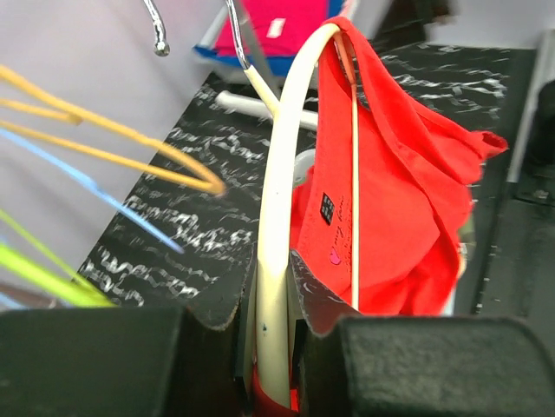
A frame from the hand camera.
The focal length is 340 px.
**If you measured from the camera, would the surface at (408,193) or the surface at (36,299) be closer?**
The surface at (408,193)

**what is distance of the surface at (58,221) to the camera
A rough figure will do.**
67 centimetres

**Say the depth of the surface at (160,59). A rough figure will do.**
78 centimetres

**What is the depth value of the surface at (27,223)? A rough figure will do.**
62 centimetres

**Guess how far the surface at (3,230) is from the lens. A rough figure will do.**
59 centimetres

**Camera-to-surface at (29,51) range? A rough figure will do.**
55 centimetres

